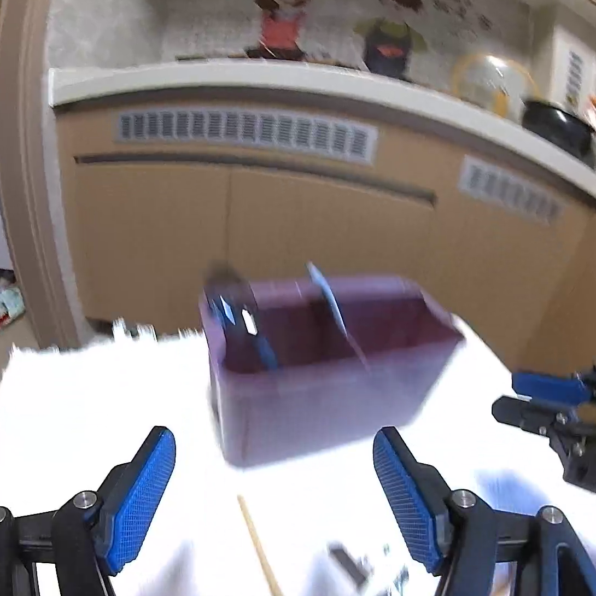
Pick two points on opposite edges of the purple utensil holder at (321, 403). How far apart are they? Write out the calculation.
Physical span ≈ 12.6 cm
Opposite edges: (324, 278), (346, 442)
Span in pixels = √((346 − 324)² + (442 − 278)²) = 165 px
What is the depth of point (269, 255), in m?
0.772
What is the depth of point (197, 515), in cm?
21.0
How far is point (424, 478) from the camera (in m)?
0.079
